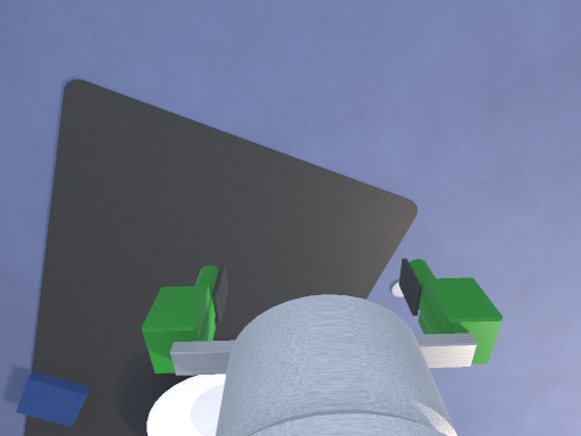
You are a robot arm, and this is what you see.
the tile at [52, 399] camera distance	0.38 meters
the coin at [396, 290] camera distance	0.35 meters
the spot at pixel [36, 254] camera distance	0.31 meters
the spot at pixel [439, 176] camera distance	0.30 meters
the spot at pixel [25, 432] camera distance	0.41 meters
